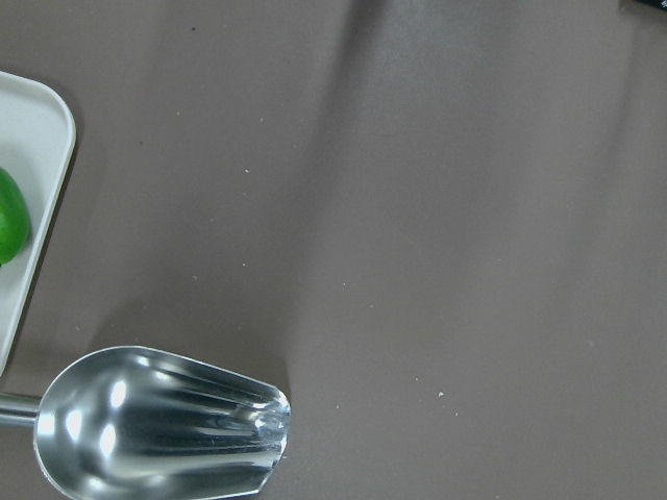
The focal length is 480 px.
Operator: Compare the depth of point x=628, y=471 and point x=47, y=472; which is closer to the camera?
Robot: Point x=47, y=472
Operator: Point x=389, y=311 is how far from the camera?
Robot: 33.0 centimeters
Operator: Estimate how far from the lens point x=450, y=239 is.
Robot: 33.2 centimeters
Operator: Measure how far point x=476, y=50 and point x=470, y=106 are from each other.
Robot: 4.0 centimeters
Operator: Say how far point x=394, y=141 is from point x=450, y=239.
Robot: 7.8 centimeters
